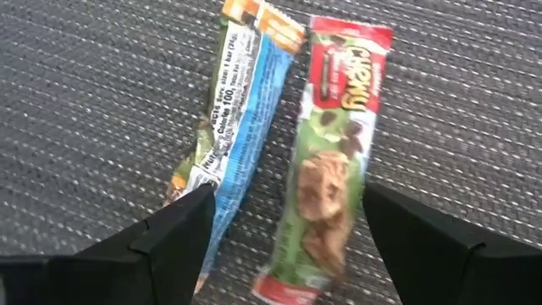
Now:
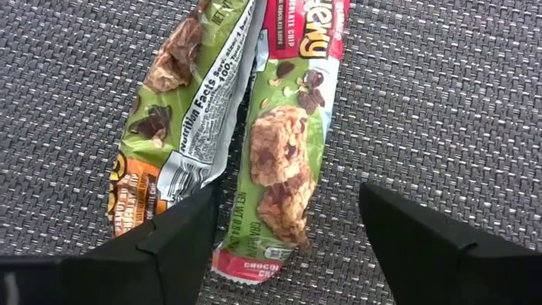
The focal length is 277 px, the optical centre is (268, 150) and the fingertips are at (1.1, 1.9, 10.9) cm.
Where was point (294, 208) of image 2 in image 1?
[334, 241]
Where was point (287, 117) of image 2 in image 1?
[330, 161]
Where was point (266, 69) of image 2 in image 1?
[311, 117]
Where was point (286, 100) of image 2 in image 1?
[329, 146]
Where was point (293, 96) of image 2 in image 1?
[335, 142]
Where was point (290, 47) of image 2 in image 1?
[333, 100]
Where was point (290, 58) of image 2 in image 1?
[332, 109]
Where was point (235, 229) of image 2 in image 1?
[281, 257]
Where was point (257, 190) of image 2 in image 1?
[303, 223]
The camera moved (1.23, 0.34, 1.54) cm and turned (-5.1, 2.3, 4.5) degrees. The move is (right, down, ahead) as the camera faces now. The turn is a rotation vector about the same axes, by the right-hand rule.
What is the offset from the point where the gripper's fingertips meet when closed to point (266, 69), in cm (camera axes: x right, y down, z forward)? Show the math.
In image 1: (311, 117)
Lens distortion: small
Without the rotation = (311, 117) rotated by (5.1, -2.3, -4.5) degrees = (297, 89)
Parallax in x = 297 - 266 = 31 px
Pixels from centre = 297 - 268 = 29 px
Depth = (focal length * move right - pixels from centre * move ahead) / parallax = (277 * 1.23 - 29 * 1.54) / 31 = (340.71 - 44.66) / 31 = 296.05 / 31 = 9.6 cm
Right of the camera = (x - centre x) * depth / focal length = (266 - 268) * 9.6 / 277 = -0.1 cm
Down from the camera = (y - centre y) * depth / focal length = (69 - 150) * 9.6 / 277 = -2.8 cm
Offset = (right, down, depth) - fingertips = (-0.1, -2.8, 9.6) - (1.1, 1.9, 10.9) = (-1.2, -4.7, -1.3) cm
Between the fingers? no
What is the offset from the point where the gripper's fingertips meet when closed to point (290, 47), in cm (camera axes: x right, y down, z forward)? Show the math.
In image 1: (333, 100)
Lens distortion: small
Without the rotation = (333, 100) rotated by (5.1, -2.3, -4.5) degrees = (317, 70)
Parallax in x = 317 - 290 = 27 px
Pixels from centre = 317 - 268 = 49 px
Depth = (focal length * move right - pixels from centre * move ahead) / parallax = (277 * 1.23 - 49 * 1.54) / 27 = (340.71 - 75.46) / 27 = 265.25 / 27 = 9.8 cm
Right of the camera = (x - centre x) * depth / focal length = (290 - 268) * 9.8 / 277 = 0.8 cm
Down from the camera = (y - centre y) * depth / focal length = (47 - 150) * 9.8 / 277 = -3.6 cm
Offset = (right, down, depth) - fingertips = (0.8, -3.6, 9.8) - (1.1, 1.9, 10.9) = (-0.3, -5.5, -1.1) cm
Between the fingers? no
